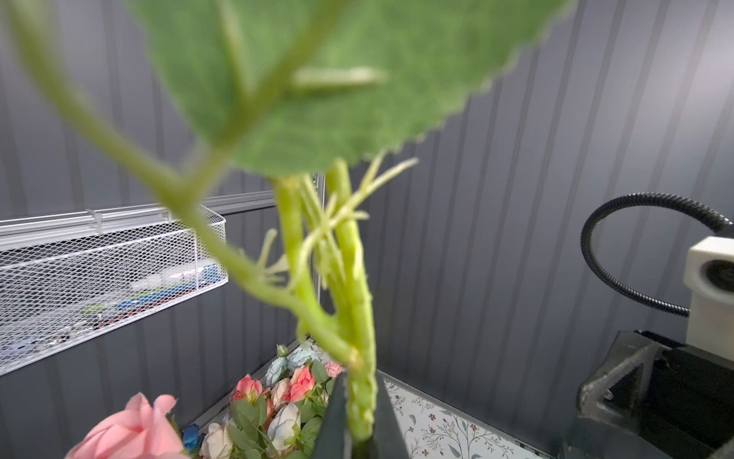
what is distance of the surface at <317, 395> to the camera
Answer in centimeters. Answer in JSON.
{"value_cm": 63.8}

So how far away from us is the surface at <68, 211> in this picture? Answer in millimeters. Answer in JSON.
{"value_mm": 387}

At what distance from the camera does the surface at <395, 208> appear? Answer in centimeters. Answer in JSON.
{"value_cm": 76.8}

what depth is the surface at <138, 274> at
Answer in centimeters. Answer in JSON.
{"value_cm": 42.9}

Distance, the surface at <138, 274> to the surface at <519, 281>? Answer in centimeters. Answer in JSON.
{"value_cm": 73.3}

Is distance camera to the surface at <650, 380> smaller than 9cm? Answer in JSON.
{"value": false}

